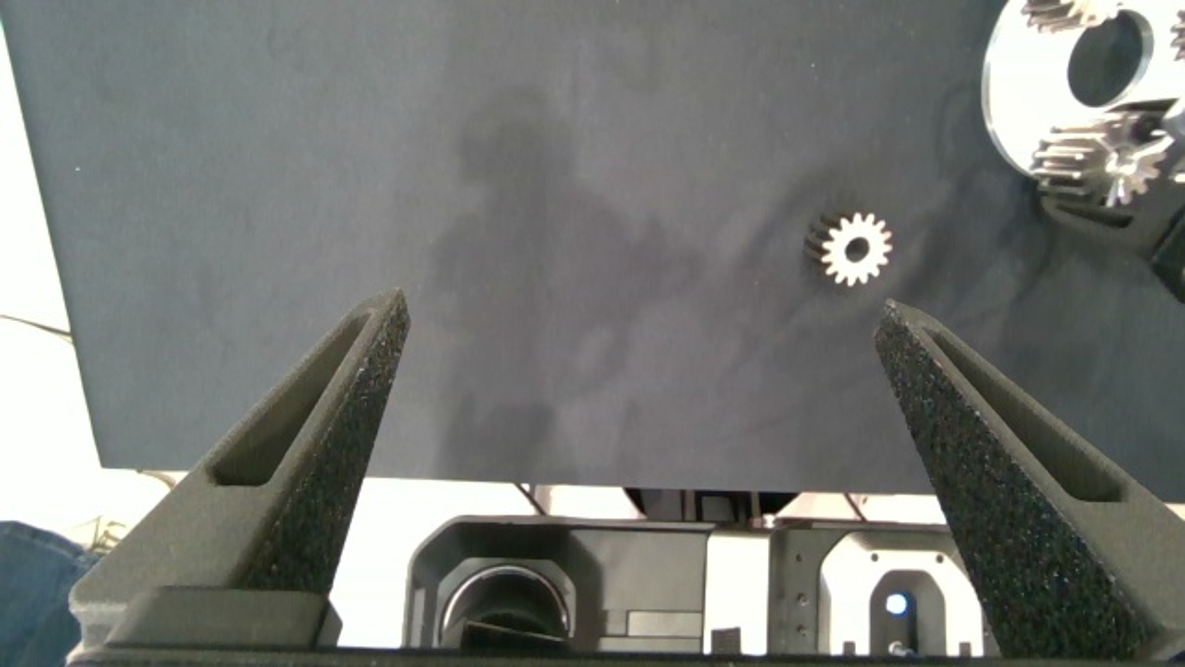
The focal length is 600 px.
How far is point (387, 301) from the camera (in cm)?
11.7
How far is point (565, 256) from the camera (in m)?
0.355
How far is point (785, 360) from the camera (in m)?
0.390
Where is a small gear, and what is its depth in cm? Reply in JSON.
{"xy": [848, 247], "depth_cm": 35.2}
